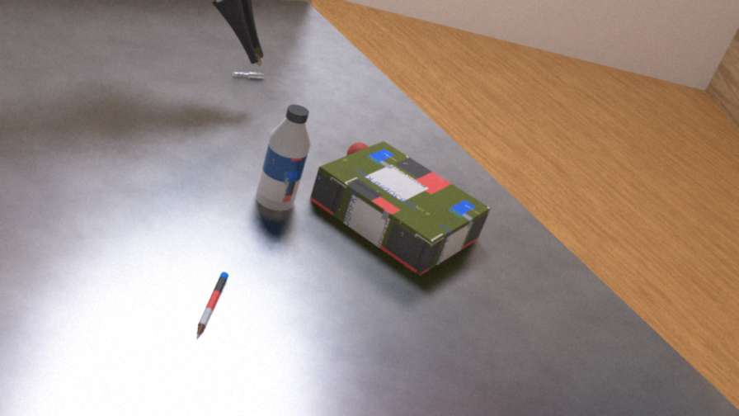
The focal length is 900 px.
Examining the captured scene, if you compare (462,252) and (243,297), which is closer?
(243,297)

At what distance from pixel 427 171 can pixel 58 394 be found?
669mm

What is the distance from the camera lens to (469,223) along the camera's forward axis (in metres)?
1.298

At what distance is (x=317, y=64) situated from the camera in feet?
5.711

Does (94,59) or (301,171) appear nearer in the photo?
(301,171)

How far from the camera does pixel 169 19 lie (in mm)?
1724

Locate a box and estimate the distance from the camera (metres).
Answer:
[399, 205], 1.272 metres

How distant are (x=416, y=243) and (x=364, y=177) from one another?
140 millimetres

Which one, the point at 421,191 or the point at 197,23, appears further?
the point at 197,23

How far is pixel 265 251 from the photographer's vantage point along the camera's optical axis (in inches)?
47.13

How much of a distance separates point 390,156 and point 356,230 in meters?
0.154

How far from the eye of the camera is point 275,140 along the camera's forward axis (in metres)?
1.234

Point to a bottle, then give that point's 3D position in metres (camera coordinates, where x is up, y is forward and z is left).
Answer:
(284, 161), at (0.064, 1.240, 0.117)

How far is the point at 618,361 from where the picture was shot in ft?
3.977

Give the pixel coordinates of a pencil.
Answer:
[211, 303]

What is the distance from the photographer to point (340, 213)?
4.276 ft

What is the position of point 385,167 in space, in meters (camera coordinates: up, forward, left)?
(0.060, 1.352, -0.024)

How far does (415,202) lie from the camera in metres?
1.291

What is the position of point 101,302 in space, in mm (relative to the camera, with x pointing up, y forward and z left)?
(-108, 1030, 307)

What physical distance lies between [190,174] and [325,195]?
0.197m
